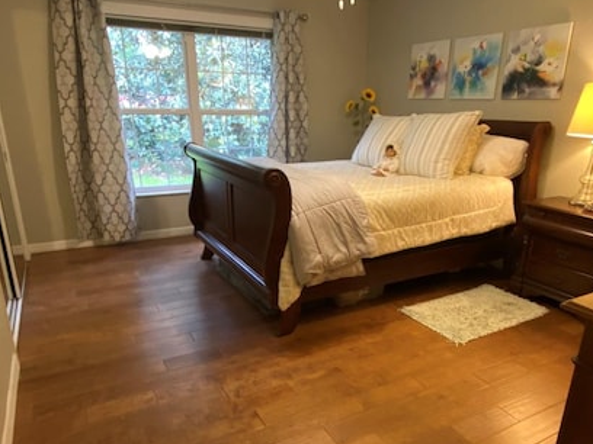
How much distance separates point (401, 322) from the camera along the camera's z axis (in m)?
2.69

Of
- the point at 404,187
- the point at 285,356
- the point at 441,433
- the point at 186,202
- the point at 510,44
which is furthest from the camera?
the point at 186,202

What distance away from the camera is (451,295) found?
121 inches

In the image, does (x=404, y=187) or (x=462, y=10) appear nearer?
(x=404, y=187)

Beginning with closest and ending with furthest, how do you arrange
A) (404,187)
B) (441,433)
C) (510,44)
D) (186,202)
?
1. (441,433)
2. (404,187)
3. (510,44)
4. (186,202)

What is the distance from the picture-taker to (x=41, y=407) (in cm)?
192

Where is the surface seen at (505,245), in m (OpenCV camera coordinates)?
(1.59, 0.19, 3.41)

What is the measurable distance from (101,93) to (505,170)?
3250mm

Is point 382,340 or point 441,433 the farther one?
point 382,340

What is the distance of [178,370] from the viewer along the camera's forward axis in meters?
2.20

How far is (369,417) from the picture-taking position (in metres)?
1.85

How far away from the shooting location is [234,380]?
211cm

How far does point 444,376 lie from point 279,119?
3.20 metres

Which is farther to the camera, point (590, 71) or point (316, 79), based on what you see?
point (316, 79)

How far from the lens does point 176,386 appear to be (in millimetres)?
2071

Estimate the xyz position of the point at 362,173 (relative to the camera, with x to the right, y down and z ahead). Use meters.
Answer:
(0.52, -0.37, 3.58)

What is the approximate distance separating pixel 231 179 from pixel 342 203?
2.50ft

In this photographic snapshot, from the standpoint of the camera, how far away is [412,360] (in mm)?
2278

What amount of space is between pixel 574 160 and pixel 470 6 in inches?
61.5

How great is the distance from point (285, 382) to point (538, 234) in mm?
1952

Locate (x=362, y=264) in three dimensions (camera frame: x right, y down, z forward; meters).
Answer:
(0.41, 0.27, 2.74)

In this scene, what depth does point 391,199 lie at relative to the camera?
2816 mm

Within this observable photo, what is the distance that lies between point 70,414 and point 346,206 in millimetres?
1714
